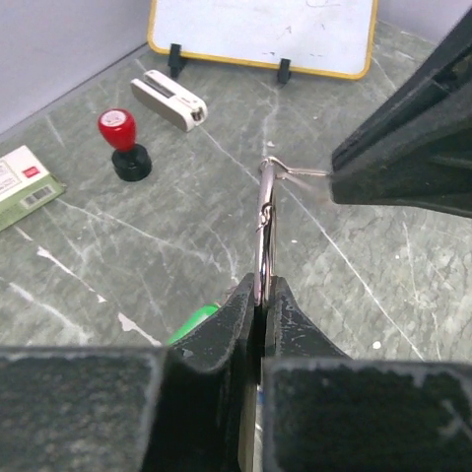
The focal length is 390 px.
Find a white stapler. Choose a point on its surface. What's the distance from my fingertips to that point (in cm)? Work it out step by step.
Where the fingertips would meet: at (287, 288), depth ≈ 14.9 cm
White stapler: at (159, 93), depth ≈ 47.7 cm
Forward = object depth − fingertip depth = 47.7 − 14.9 = 32.8 cm
Right of the fingertips ≈ -15.6 cm
Down from the fingertips ≈ -20.0 cm
Total distance = √(forward² + right² + down²) = √(32.8² + (-15.6)² + (-20.0)²) = 41.5 cm
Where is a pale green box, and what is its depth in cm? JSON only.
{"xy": [12, 186], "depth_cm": 37.5}
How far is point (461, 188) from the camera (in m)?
0.122
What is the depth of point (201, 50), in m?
0.512
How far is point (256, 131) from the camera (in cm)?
48.4
